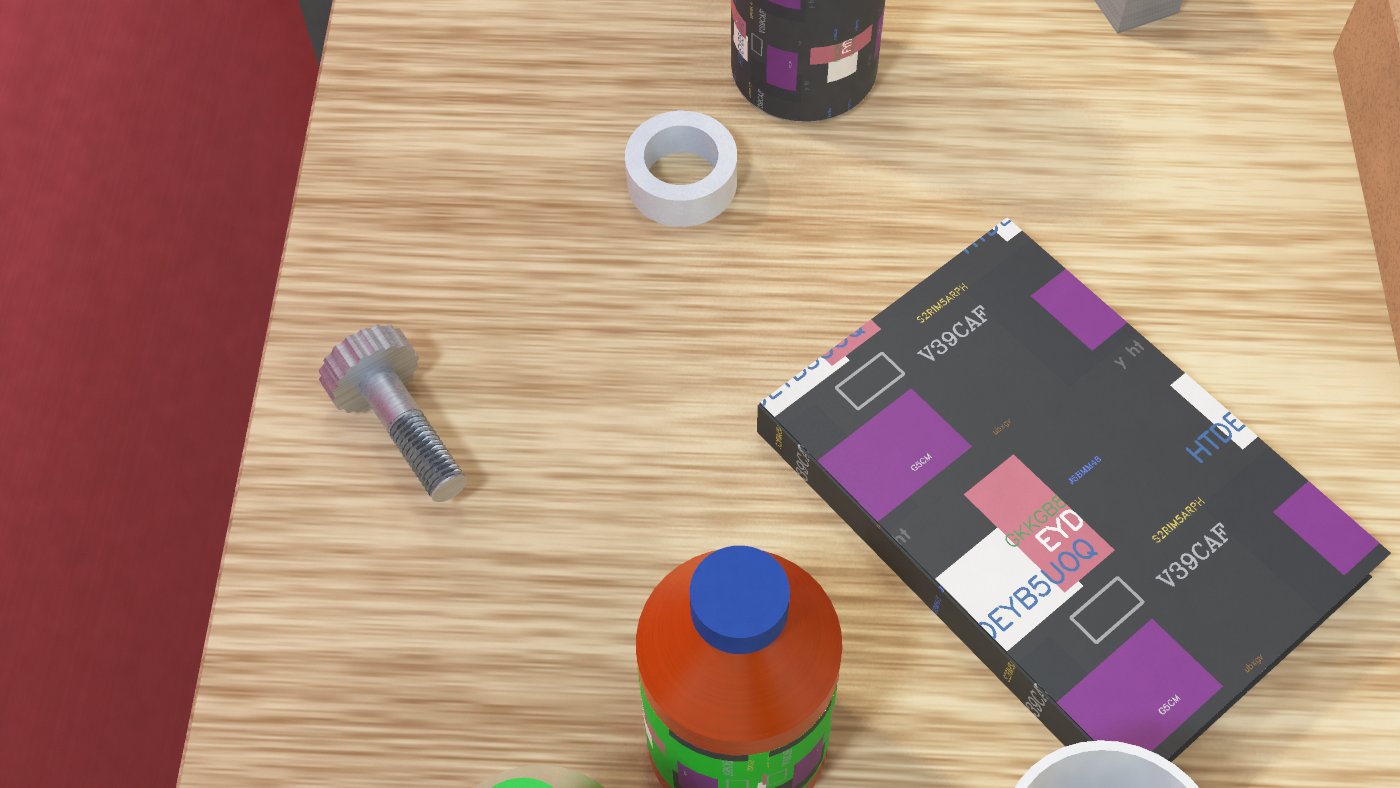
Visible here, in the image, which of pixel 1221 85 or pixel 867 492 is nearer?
pixel 867 492

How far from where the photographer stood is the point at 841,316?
0.73 meters

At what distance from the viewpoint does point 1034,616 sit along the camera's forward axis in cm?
63.5

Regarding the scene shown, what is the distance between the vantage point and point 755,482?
0.69 metres

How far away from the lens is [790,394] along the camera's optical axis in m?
0.68

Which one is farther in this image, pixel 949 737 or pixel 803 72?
pixel 803 72

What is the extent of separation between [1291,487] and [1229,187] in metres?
0.16

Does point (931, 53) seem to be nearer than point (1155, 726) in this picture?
No

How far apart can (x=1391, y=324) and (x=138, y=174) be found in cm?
73.9

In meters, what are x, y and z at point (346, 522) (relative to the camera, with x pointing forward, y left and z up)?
(0.683, 0.138, -0.050)

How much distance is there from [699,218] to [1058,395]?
0.567ft

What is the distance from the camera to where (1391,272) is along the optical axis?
0.72 m

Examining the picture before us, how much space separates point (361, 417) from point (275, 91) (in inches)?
29.21

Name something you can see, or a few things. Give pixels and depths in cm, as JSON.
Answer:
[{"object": "bolt", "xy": [382, 388], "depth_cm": 68.1}]

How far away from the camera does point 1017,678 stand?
0.63 meters

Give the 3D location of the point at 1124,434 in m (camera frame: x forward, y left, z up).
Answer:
(0.671, -0.163, -0.016)

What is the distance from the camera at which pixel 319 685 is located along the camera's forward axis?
2.130 ft

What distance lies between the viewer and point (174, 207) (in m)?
1.15
